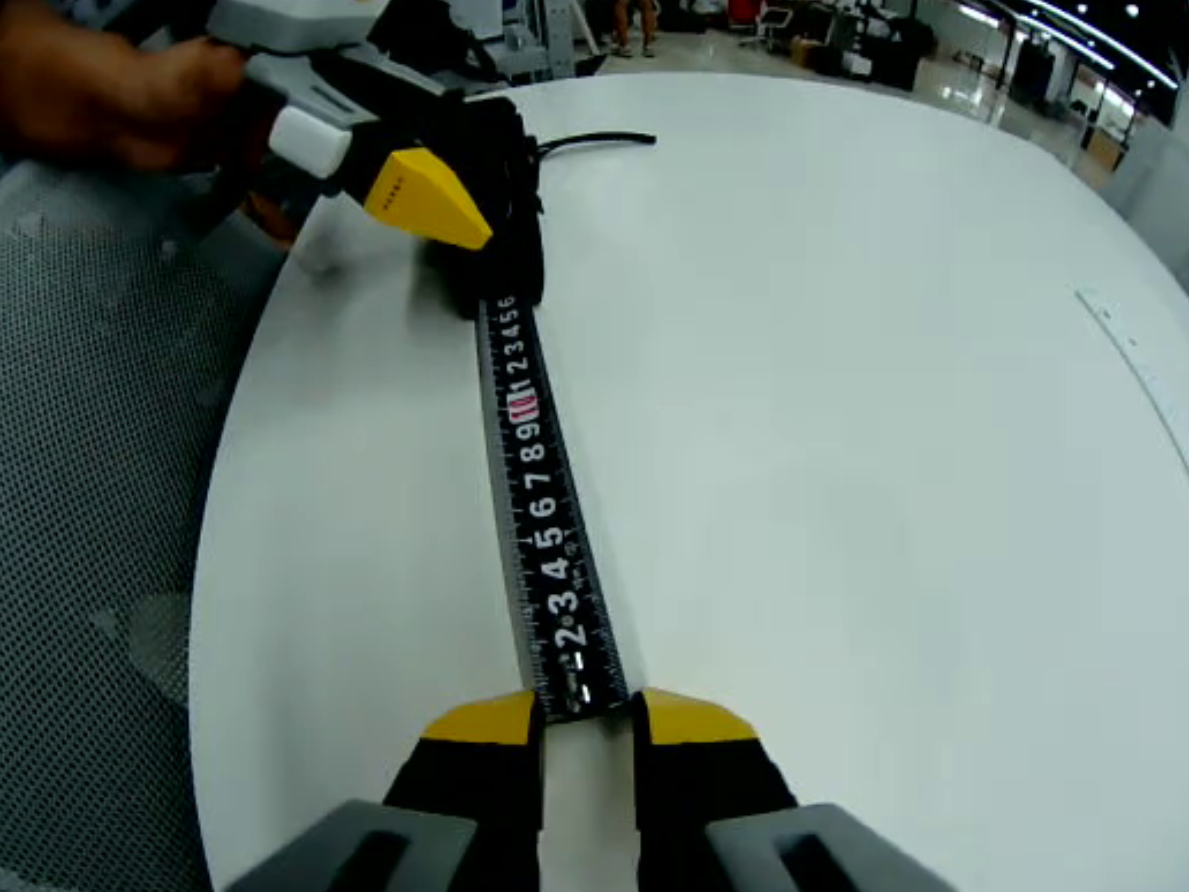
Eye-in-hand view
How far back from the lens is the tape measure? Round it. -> 13 centimetres
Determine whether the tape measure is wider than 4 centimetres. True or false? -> False
